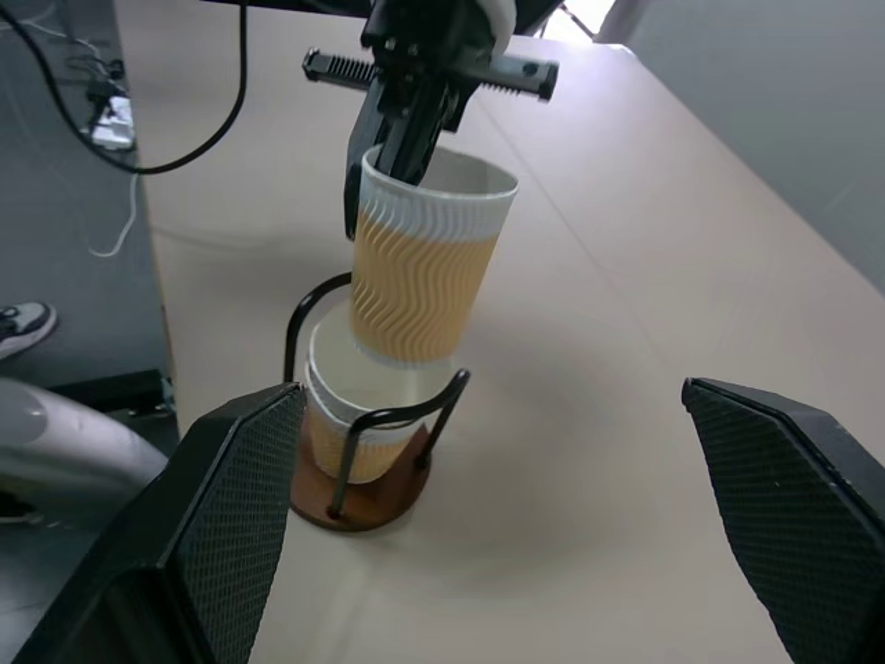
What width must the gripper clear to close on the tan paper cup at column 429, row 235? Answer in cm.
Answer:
Looks like 5.4 centimeters.
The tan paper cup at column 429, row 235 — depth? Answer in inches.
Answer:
Around 8.0 inches.
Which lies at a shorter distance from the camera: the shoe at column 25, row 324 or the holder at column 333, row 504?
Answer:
The holder, I think.
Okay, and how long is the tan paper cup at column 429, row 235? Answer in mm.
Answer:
95 millimeters, roughly.
